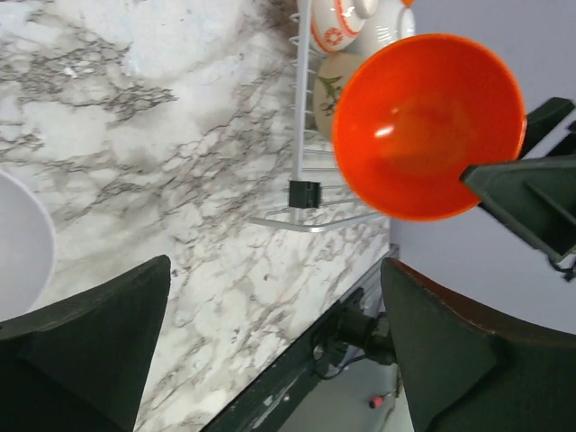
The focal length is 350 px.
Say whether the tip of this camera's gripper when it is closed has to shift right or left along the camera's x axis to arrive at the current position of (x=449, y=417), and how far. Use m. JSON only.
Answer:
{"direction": "right", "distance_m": 0.046}

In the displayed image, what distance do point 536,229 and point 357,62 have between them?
0.301 m

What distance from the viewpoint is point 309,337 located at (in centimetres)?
60.3

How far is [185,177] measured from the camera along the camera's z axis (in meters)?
0.351

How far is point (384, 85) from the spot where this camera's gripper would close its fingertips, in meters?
0.152

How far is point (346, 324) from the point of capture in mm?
656

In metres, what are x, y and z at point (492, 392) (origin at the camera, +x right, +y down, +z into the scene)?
(0.039, 0.033, 0.067)

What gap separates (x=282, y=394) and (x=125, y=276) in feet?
1.679

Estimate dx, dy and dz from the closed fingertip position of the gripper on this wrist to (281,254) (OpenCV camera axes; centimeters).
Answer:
(-0.7, 2.9, 35.4)

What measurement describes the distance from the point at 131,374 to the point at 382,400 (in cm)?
99.1

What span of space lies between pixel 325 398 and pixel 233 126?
0.555 meters

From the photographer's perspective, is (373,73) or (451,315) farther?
(373,73)

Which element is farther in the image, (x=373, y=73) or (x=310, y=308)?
(x=310, y=308)

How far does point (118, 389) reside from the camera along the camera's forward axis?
0.103m

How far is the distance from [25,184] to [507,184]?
314mm

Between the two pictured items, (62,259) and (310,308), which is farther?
(310,308)

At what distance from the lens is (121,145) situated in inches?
11.58

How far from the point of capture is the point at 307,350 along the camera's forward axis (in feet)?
1.982

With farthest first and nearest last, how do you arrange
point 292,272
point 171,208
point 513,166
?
point 292,272, point 171,208, point 513,166

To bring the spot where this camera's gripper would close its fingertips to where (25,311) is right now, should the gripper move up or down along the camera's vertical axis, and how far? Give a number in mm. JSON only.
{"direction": "down", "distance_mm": 35}

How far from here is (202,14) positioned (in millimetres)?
339

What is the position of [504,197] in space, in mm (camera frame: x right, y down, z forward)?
(126, -14, 207)

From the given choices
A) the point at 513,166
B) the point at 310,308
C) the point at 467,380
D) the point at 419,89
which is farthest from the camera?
the point at 310,308

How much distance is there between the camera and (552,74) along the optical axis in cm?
61.2

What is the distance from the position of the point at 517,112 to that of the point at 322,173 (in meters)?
0.369

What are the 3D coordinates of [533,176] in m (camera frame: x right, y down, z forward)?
(0.142, -0.025, 0.204)

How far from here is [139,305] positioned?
0.118m
